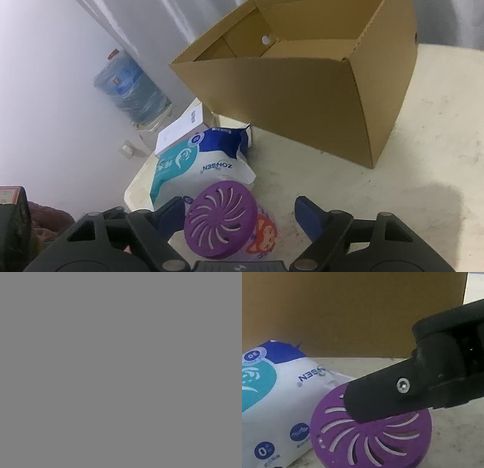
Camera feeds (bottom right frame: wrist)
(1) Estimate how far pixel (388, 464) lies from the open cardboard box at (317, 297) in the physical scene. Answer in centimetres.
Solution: roughly 14.9 centimetres
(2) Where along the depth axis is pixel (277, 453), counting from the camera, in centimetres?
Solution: Estimated at 16.2 centimetres.
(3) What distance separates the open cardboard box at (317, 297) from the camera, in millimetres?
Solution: The depth is 219 millimetres.
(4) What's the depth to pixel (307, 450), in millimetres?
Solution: Around 177 millimetres.
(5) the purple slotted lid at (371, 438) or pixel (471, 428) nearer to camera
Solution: The nearer one is the purple slotted lid at (371, 438).
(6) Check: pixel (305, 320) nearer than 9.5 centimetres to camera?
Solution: No.
